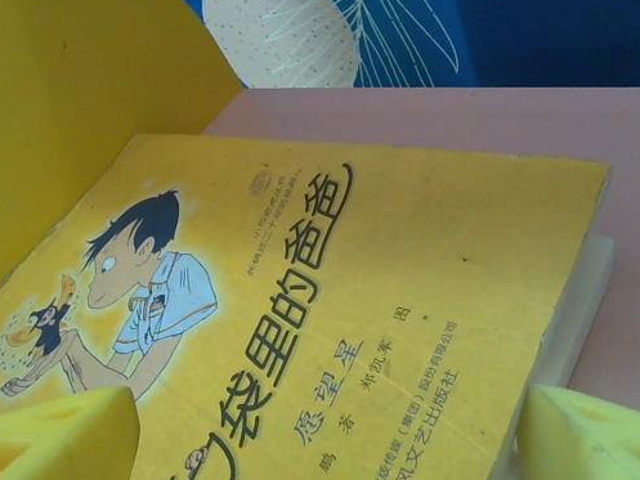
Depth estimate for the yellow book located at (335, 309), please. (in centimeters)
12.4 cm.

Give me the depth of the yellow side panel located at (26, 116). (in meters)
0.206 m.

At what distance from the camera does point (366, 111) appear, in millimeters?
216 mm.

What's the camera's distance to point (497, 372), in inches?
3.8 in.

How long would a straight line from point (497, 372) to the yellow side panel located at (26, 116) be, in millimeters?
205 mm.

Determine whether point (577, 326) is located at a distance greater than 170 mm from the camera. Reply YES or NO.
NO.

